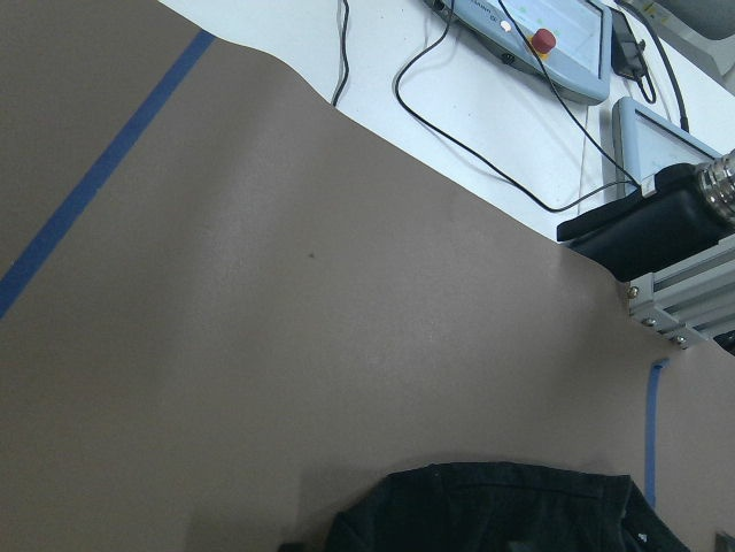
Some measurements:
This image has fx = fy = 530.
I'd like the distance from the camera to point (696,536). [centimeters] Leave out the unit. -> 36.5
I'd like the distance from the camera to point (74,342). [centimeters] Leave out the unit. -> 24.4
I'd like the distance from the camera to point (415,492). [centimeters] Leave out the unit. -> 28.6
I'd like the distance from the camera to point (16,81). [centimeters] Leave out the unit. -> 28.1
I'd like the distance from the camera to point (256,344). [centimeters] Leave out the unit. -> 28.2
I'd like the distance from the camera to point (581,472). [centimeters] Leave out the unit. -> 34.4
